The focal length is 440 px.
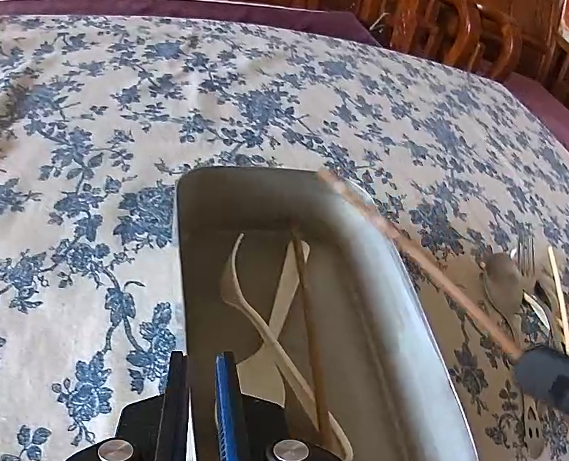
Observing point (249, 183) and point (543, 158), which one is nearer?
point (249, 183)

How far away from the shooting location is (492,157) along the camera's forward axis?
0.51m

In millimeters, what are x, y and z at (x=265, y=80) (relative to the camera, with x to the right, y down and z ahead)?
(-18, -176, 494)

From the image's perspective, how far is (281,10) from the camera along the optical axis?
113.7 centimetres

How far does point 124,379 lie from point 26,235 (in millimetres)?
124

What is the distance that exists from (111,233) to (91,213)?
0.02 m

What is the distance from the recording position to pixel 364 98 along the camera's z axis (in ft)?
1.72

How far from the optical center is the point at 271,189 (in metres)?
0.28

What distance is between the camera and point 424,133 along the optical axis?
0.49 meters

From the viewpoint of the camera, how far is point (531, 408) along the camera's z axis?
250 mm

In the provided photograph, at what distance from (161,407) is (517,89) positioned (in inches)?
53.80

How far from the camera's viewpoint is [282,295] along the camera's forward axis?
0.859ft

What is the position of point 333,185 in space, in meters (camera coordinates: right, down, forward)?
(0.032, -0.029, 0.283)

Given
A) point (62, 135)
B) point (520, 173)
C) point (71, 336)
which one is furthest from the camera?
point (520, 173)

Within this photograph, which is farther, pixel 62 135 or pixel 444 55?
pixel 444 55

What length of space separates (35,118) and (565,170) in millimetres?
698

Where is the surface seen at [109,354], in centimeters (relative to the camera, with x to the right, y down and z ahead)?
(-9.0, 6.5, 21.0)

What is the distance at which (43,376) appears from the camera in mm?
190

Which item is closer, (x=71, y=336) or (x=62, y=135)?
(x=71, y=336)

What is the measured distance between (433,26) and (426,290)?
847 millimetres

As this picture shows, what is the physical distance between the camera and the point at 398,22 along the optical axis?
1.06m

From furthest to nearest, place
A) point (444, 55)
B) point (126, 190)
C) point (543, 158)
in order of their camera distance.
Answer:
point (444, 55) → point (543, 158) → point (126, 190)

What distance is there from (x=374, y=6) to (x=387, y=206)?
108.1cm
